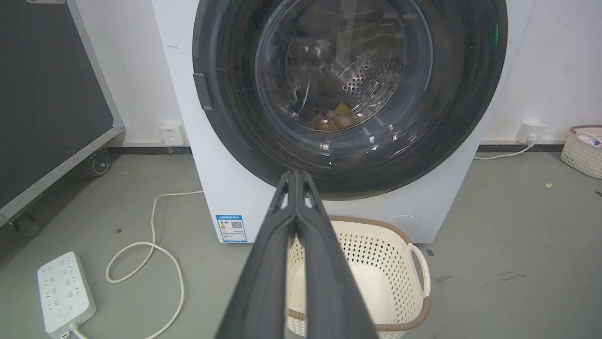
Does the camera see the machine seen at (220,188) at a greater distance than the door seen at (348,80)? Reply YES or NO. YES
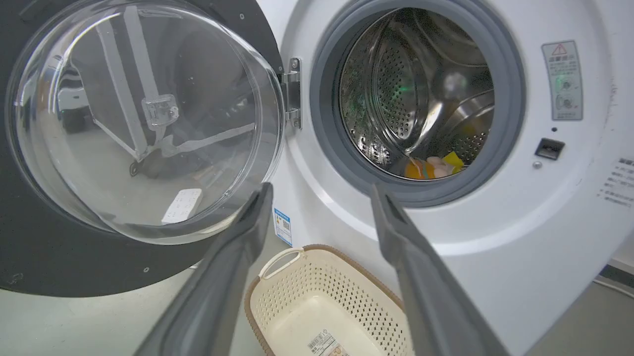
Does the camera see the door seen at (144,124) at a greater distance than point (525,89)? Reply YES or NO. YES
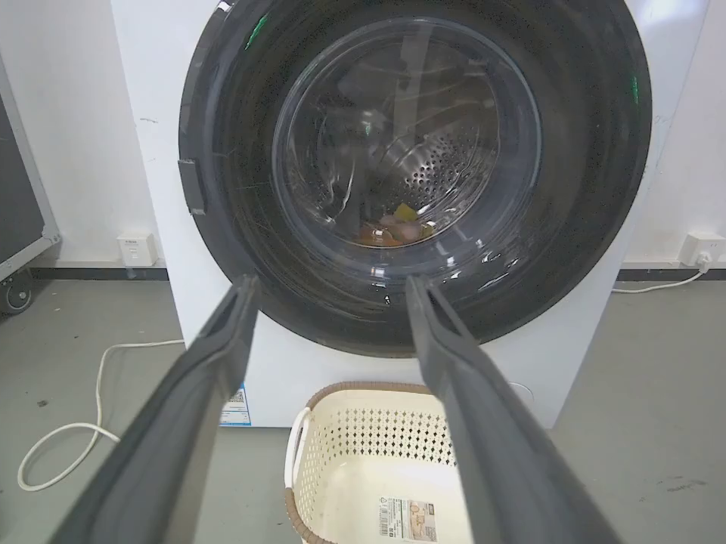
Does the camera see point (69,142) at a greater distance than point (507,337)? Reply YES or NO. YES
